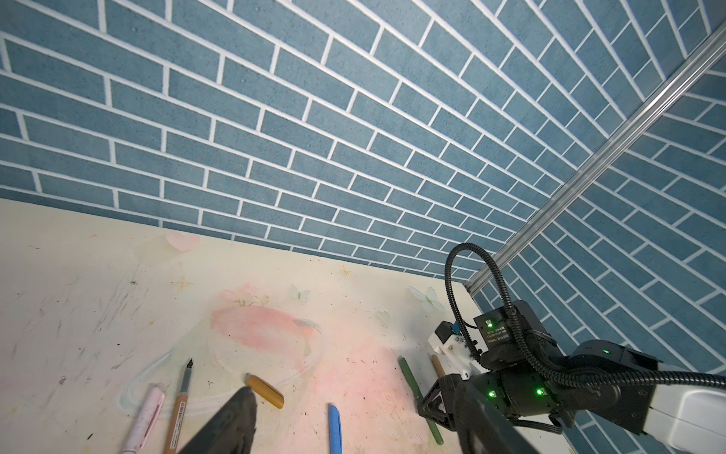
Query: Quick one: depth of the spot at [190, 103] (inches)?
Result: Looks like 14 inches.
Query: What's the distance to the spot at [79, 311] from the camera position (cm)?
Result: About 32 centimetres from the camera.
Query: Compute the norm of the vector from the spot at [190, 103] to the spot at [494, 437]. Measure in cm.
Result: approx 47 centimetres
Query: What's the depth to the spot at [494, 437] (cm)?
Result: Depth: 7 centimetres.
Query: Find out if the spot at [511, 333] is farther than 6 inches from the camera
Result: yes
